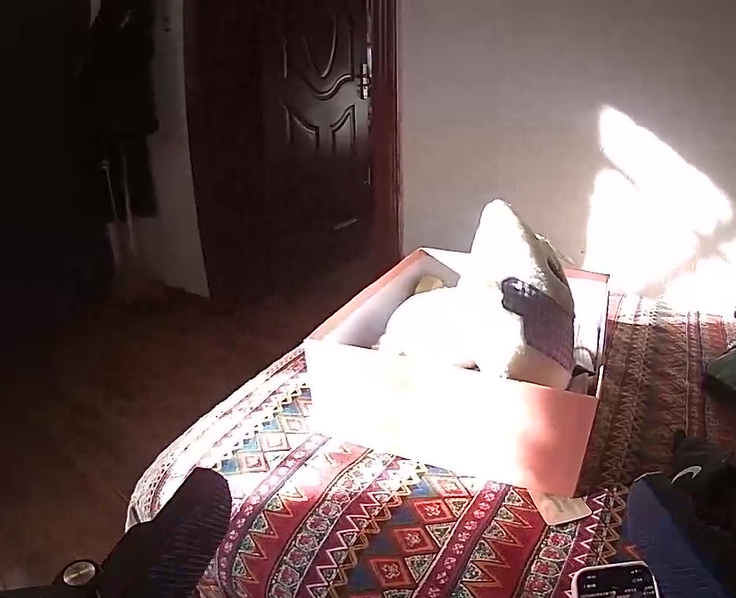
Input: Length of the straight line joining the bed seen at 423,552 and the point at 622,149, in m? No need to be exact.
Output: Straight line: 0.92m.
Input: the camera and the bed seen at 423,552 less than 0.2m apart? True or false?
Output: False
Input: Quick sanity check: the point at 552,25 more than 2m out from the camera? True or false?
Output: False
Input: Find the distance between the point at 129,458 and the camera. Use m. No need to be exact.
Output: It's roughly 1.16m from the lens.
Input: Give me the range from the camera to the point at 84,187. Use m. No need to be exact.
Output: About 2.01m.
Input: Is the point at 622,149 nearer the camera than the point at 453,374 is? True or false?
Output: False
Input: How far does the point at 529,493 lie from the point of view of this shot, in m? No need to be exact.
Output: Close to 0.45m.
